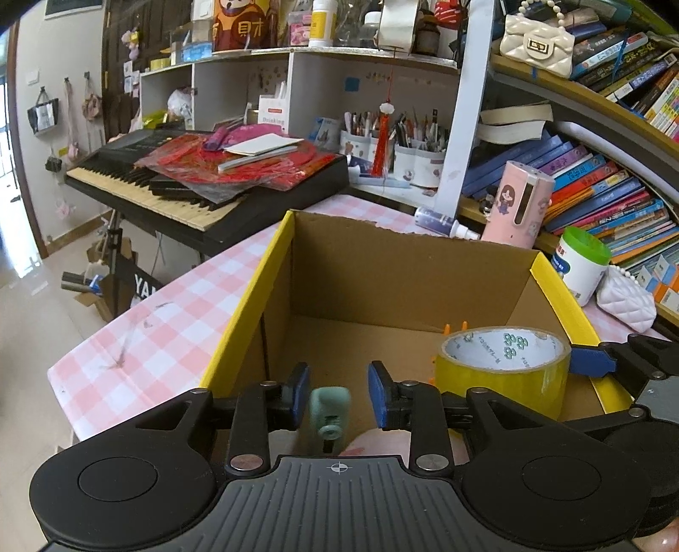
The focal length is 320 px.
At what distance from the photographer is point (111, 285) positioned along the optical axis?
3.538 ft

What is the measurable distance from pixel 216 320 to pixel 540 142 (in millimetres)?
608

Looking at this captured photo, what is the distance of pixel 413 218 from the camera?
0.563m

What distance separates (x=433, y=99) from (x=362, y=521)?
86.8 cm

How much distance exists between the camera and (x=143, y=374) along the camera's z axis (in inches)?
9.65

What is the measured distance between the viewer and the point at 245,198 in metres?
0.493

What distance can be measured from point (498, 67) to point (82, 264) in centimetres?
226.5

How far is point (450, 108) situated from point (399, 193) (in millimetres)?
288

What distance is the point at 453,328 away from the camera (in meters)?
0.310

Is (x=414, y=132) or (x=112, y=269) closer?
(x=414, y=132)

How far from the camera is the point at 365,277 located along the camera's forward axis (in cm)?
28.7

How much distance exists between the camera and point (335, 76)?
2.397 feet

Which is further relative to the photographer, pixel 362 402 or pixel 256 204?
pixel 256 204

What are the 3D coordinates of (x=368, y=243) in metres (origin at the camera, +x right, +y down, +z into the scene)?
(0.023, -0.042, 0.268)

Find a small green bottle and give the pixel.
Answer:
[330,414]

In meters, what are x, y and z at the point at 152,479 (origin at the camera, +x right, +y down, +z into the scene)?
(-0.038, 0.038, 0.047)

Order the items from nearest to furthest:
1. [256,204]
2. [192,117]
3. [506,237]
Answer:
[506,237] → [256,204] → [192,117]

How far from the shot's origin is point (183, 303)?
1.073 feet
